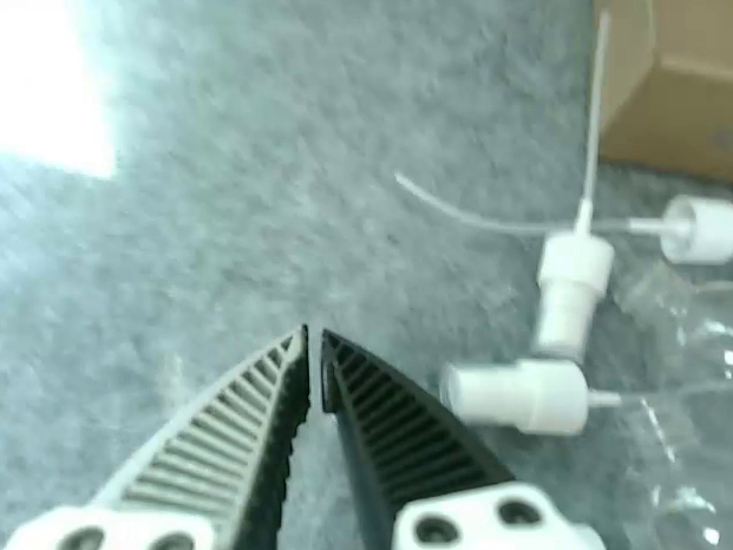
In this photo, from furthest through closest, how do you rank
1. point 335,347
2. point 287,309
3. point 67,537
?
point 287,309
point 335,347
point 67,537

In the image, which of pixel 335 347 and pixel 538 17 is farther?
pixel 538 17

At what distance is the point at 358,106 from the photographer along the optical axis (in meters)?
0.207

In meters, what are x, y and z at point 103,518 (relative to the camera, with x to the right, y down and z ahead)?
(-0.036, 0.033, 0.072)

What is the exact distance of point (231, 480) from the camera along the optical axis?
0.280 ft

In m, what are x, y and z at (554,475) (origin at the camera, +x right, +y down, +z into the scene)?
(0.057, 0.061, 0.162)

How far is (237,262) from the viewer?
18.2cm

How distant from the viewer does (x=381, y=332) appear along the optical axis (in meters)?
0.175

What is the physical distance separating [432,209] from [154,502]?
0.138 metres

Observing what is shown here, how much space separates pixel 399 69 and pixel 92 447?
17.3 centimetres

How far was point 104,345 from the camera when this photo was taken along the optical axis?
0.173m

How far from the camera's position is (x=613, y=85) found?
0.688ft

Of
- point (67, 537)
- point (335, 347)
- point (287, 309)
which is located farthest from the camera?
point (287, 309)

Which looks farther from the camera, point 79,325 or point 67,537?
point 79,325

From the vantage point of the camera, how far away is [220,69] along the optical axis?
21.1 centimetres

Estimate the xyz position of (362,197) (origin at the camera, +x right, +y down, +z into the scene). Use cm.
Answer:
(-0.1, -2.8, 19.4)

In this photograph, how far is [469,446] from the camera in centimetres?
9.2

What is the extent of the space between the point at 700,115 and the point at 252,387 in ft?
0.619

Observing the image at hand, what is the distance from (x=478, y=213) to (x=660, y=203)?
6.9 centimetres

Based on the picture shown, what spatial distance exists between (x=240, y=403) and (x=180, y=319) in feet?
0.274

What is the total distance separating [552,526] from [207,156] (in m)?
0.171

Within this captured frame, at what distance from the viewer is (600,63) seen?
217mm

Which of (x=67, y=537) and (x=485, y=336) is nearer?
(x=67, y=537)
